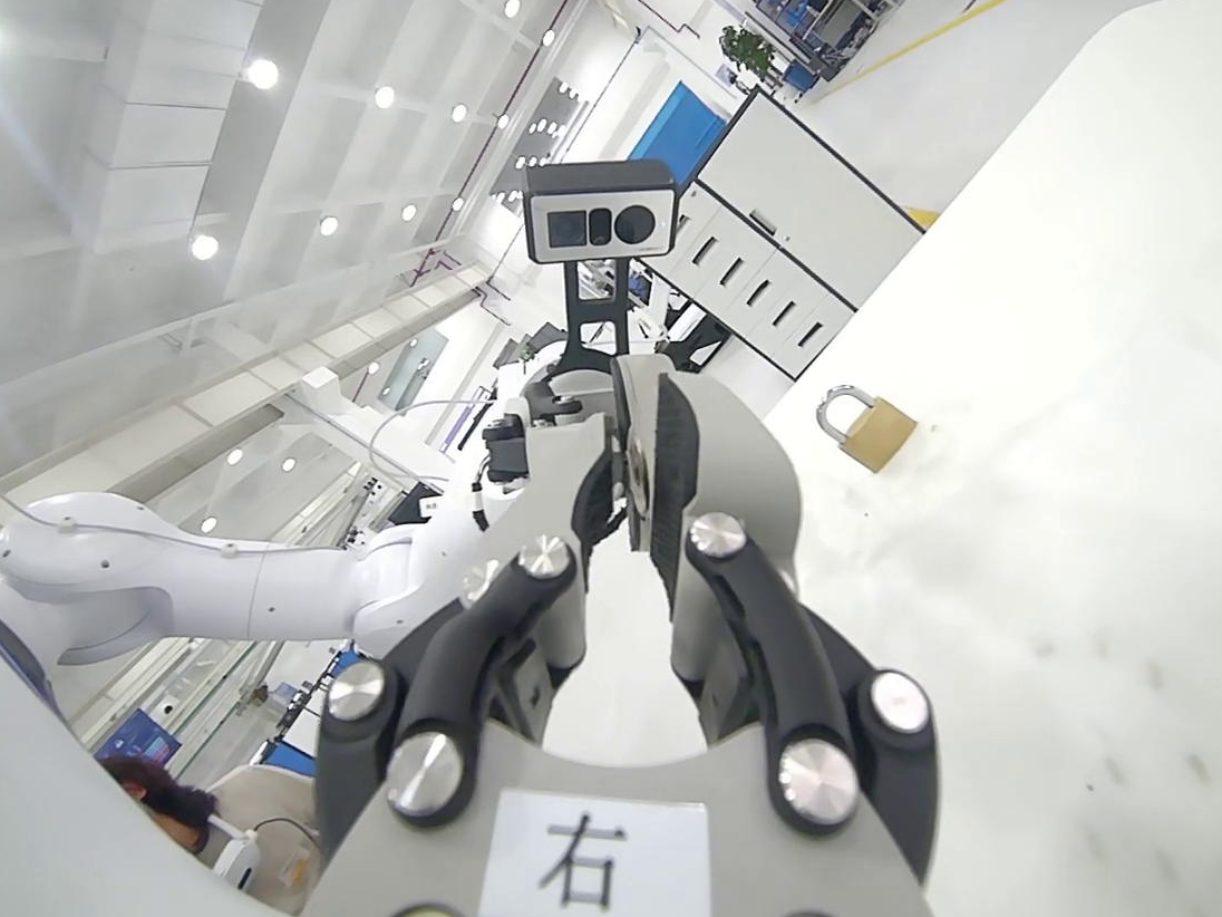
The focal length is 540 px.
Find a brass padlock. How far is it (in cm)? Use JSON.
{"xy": [876, 437], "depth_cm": 33.9}
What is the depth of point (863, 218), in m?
1.513
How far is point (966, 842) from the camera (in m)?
0.173
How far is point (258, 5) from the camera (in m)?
2.598
